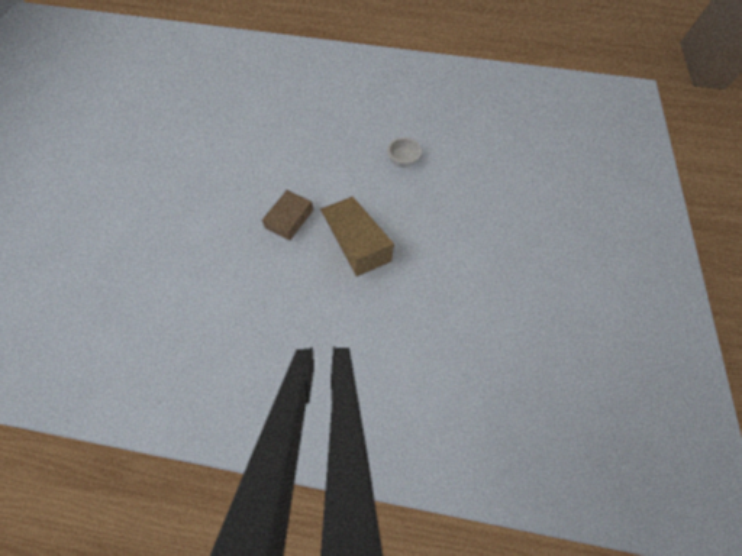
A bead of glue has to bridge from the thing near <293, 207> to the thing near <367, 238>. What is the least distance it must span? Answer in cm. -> 0.8 cm
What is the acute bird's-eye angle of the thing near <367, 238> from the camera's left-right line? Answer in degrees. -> 64 degrees
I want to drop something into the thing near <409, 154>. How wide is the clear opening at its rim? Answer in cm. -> 4.3 cm
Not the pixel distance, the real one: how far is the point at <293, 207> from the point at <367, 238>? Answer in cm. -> 11.2 cm
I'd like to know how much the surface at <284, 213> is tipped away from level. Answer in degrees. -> 0 degrees
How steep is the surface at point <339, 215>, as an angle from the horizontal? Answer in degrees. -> 21 degrees
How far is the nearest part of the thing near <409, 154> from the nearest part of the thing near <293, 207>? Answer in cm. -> 13.5 cm
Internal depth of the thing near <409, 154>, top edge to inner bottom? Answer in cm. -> 1.3 cm
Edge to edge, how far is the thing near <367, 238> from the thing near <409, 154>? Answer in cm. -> 8.0 cm
